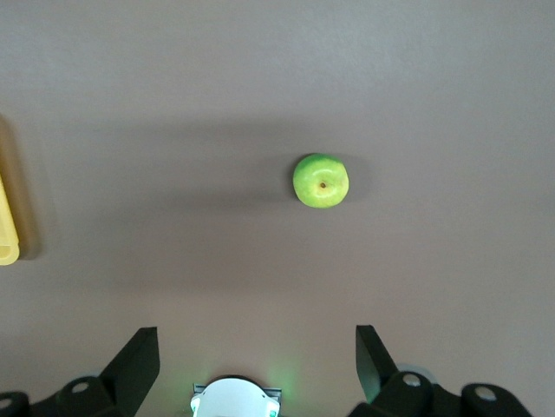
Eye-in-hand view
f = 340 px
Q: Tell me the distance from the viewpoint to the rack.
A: No rack in view.
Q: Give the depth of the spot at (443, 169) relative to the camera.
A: 51.9cm.
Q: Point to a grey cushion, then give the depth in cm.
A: Not in this picture.
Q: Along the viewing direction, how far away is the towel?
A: Not in frame.
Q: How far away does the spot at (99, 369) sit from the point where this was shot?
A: 70.8cm.
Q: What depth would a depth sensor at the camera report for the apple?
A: 47.1cm.
